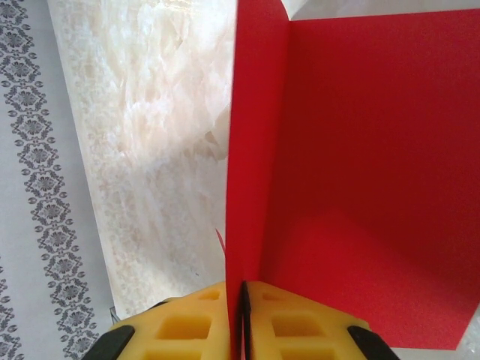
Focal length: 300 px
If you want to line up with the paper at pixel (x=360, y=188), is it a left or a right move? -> right
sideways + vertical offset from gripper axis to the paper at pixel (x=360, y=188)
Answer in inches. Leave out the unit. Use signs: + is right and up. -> (1.7, 1.0)
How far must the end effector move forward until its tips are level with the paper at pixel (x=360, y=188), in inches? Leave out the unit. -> 1.0
